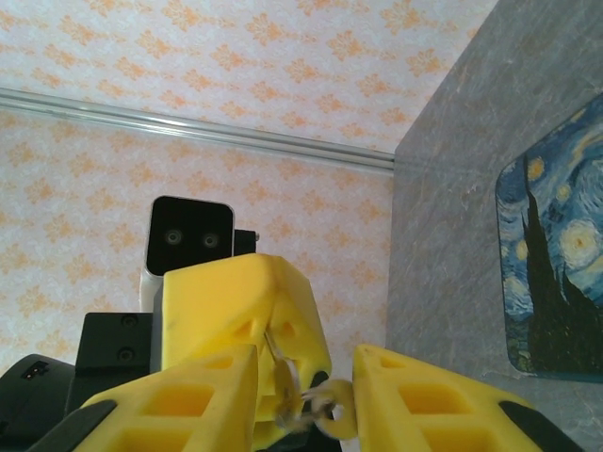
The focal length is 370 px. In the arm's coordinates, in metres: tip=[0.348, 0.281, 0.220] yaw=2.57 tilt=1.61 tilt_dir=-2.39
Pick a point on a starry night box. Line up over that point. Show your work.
Starry night box: at (549, 190)
Where the gripper would land: (306, 361)
Offset right in the image: about 0.054 m
Offset up in the image: about 0.112 m
Image right, in the arm's axes = (cos(yaw), sin(yaw)) = (cos(2.57), sin(2.57)) = (-0.841, 0.541)
Image up, in the arm's axes = (-sin(yaw), cos(yaw)) = (-0.541, -0.841)
Move = offset right * image right + offset up * image up = 0.054 * (-0.841, 0.541) + 0.112 * (-0.541, -0.841) = (-0.106, -0.065) m
New position = tip + move = (0.348, 0.281) + (-0.106, -0.065) = (0.242, 0.216) m
Distance to move = sqrt((-0.106)^2 + (-0.065)^2) = 0.124 m
Lined up before the move (within 0.02 m)? 0.124 >= 0.02, so no
